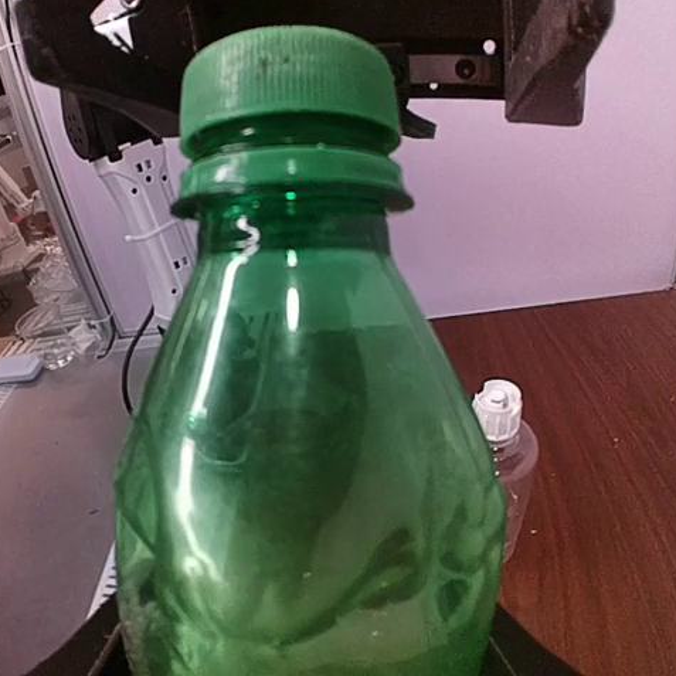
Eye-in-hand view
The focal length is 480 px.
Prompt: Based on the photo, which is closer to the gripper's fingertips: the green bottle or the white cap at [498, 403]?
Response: the green bottle

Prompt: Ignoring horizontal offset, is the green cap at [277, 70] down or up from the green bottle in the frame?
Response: up

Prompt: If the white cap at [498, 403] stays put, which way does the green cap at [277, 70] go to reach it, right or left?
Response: right

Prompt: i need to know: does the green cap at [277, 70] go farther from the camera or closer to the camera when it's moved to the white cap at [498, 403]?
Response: farther

